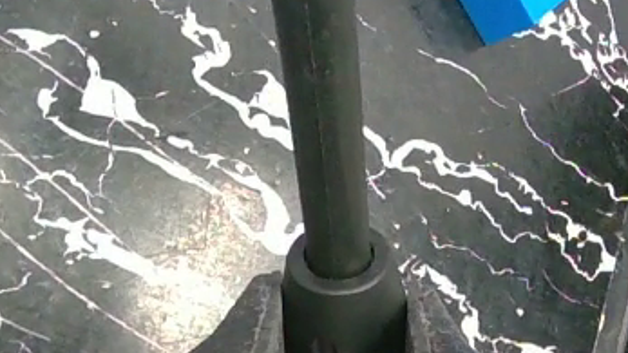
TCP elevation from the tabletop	4.5in.
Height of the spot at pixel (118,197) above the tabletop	0.0in.
